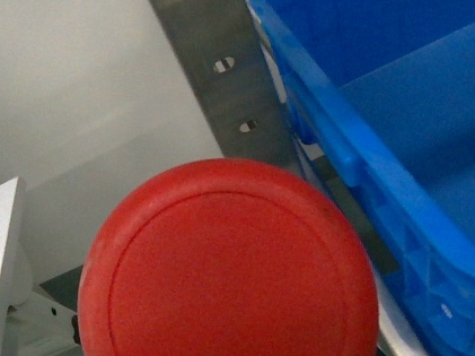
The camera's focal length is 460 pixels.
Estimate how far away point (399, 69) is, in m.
0.51
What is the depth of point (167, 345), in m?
0.06
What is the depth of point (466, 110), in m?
0.46
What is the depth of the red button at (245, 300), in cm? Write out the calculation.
Physical size ≈ 4.2 cm
Opposite edges: (78, 300), (377, 300)
Size in pixels = 377 - 78 = 299 px
Distance = focal length * physical size / size in pixels = 460 * 4.2 / 299 = 6.5 cm
